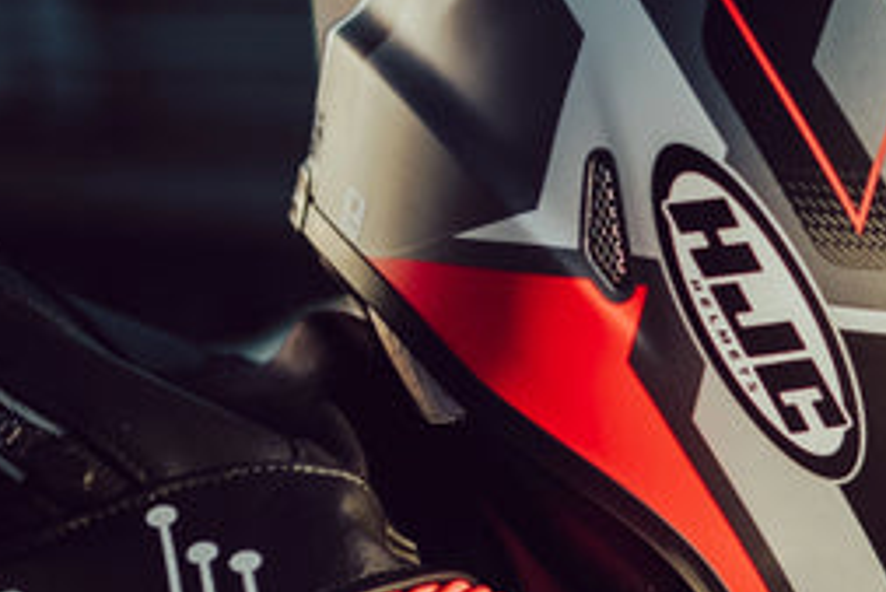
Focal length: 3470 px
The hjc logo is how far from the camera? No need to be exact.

around 0.92 m

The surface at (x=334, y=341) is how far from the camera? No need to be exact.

around 0.95 m

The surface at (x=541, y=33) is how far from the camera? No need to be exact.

around 0.92 m

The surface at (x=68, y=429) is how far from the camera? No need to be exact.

around 0.84 m

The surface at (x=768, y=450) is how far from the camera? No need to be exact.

around 0.93 m

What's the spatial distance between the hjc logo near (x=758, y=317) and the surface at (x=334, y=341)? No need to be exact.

around 0.12 m

